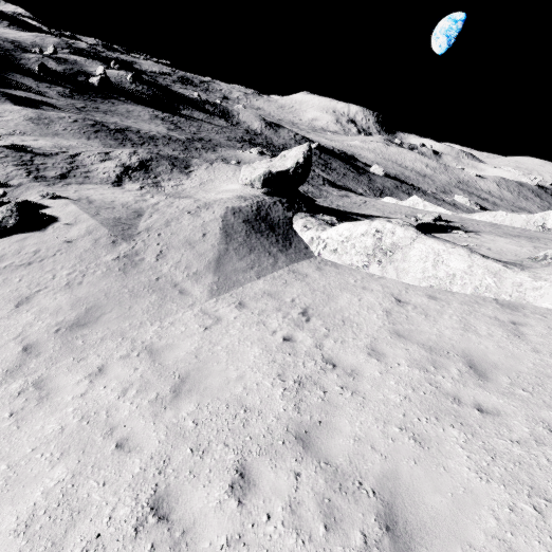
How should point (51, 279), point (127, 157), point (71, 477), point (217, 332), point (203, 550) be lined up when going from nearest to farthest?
point (203, 550), point (71, 477), point (217, 332), point (51, 279), point (127, 157)

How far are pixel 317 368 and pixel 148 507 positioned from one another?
3864 millimetres

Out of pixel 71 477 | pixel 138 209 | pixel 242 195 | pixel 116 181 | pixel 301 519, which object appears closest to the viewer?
pixel 301 519

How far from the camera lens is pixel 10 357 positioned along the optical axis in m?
7.65

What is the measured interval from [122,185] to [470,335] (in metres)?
20.9

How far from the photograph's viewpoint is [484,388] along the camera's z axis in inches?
243

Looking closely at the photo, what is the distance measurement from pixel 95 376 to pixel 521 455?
25.4ft

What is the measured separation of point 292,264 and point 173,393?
310 inches

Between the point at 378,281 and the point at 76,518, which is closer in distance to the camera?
the point at 76,518

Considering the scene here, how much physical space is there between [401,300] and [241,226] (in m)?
7.37

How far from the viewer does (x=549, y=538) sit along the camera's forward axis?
3683 mm

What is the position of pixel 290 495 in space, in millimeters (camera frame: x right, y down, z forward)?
(198, 2928, 4425)

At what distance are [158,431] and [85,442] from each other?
1.12m

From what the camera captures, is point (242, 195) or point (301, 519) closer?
point (301, 519)

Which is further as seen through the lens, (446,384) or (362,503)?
(446,384)

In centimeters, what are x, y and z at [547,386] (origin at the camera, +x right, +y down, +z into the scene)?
(513, 209, 612)

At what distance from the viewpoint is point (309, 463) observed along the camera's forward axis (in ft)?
16.0

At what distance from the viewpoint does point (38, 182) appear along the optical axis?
18202mm

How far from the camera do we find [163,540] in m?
3.98

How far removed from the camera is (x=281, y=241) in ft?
48.2

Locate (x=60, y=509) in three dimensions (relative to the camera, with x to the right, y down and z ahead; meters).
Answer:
(-2.79, 3.04, 4.44)

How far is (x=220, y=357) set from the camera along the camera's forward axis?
762cm

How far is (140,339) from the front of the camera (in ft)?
28.0
